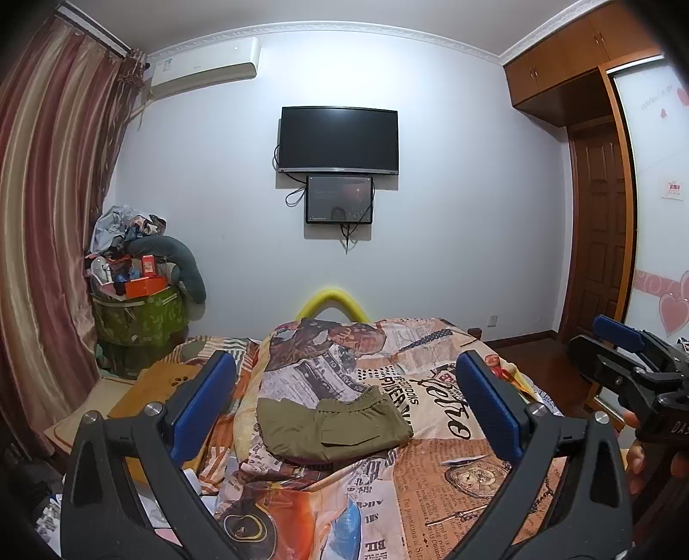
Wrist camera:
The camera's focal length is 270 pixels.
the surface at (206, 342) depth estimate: 100 cm
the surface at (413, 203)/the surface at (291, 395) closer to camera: The surface at (291, 395)
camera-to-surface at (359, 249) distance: 164 cm
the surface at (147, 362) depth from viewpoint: 125 cm
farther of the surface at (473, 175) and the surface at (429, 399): The surface at (473, 175)
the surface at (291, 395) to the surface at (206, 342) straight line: 57 cm
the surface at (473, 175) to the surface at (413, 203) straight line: 52 cm
